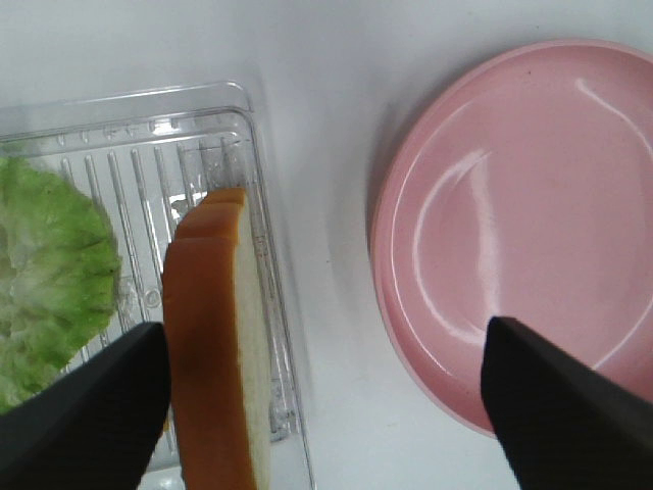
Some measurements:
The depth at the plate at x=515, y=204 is 280 mm.
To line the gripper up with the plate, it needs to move 108 mm right.
